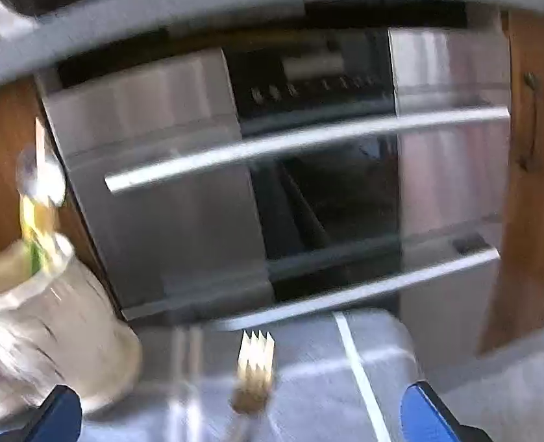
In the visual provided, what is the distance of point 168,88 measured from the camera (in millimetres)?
390

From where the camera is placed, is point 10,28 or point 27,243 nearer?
point 27,243

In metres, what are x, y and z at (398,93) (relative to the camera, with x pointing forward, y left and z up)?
(0.445, -0.151, 0.154)

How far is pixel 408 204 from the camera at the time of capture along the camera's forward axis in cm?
51.2

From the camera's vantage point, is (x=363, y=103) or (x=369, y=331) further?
(x=363, y=103)

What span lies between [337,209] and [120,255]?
0.271 metres

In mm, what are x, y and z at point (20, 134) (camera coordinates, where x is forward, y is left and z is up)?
(366, 268, 104)

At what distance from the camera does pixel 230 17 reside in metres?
0.470

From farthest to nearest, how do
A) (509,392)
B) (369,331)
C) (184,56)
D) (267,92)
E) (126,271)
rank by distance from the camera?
(509,392), (126,271), (267,92), (184,56), (369,331)

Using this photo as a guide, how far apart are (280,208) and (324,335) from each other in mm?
213

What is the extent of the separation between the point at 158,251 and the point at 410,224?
332 millimetres

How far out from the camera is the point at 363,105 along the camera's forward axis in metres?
0.444

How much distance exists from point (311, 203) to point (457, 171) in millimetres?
214

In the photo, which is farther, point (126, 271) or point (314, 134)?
point (126, 271)

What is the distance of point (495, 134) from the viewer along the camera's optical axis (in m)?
0.491

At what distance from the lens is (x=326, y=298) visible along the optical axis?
48.9 cm

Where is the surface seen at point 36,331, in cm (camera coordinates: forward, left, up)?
(20.0, 14.0, -6.2)

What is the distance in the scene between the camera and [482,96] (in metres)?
0.466

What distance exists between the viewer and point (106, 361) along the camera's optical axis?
24.0 centimetres

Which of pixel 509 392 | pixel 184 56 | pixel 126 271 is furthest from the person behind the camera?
pixel 509 392

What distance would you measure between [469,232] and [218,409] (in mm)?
466

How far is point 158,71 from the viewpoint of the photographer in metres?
0.380

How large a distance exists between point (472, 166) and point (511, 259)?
210mm
